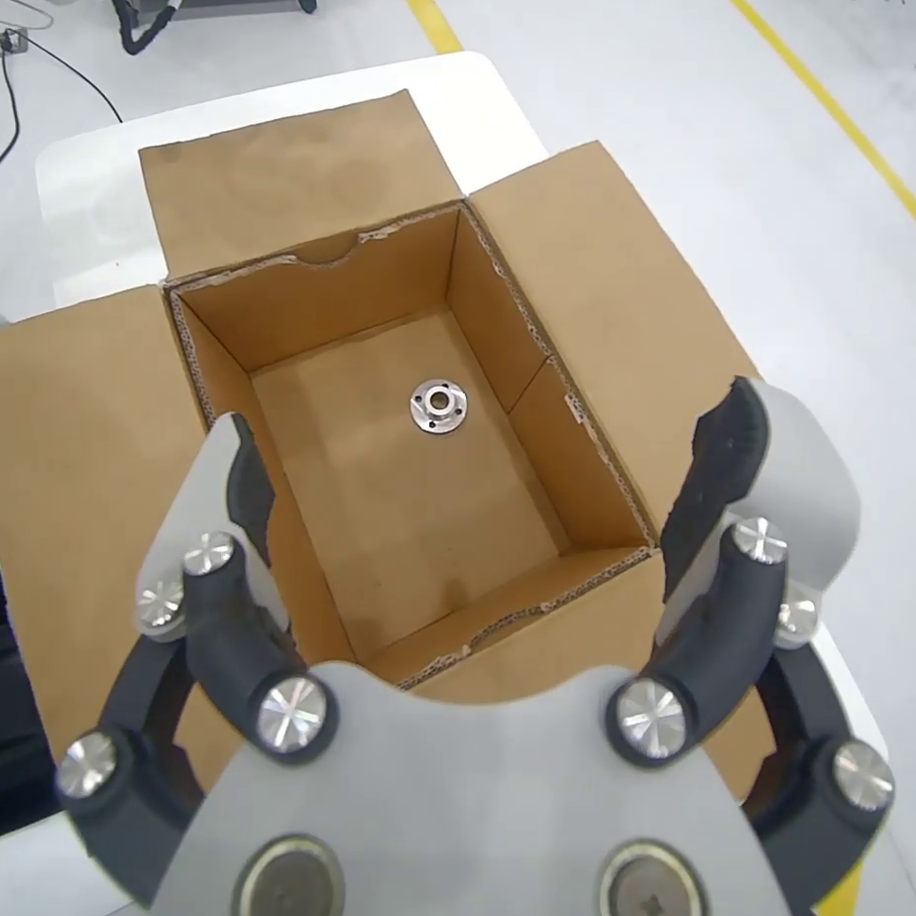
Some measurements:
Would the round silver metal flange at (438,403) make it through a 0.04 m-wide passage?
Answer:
no
